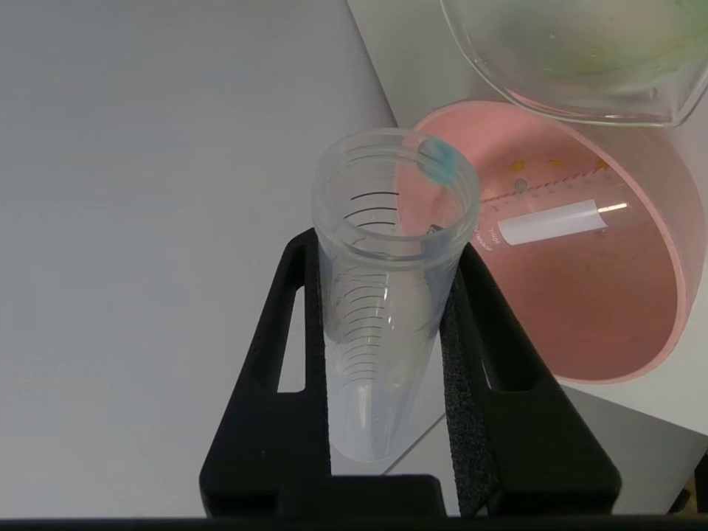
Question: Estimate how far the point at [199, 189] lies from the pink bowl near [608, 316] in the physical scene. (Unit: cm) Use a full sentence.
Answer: The estimated distance from the point at [199, 189] to the pink bowl near [608, 316] is 23.4cm.

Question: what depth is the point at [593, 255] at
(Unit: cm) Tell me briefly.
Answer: The point at [593, 255] lies at roughly 26.7cm from the camera.

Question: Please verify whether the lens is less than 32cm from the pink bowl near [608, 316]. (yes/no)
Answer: Yes.

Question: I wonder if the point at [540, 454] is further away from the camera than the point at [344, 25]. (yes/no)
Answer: No.

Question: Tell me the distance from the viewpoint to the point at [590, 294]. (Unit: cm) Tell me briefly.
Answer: The scene depth at the point at [590, 294] is 26.1cm.

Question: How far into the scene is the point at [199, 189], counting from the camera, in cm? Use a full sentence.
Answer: From where the picture was taken, the point at [199, 189] is about 27.9cm away.

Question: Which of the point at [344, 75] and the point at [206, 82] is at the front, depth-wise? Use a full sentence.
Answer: Between the point at [344, 75] and the point at [206, 82], the one that comes first in depth is the point at [206, 82].

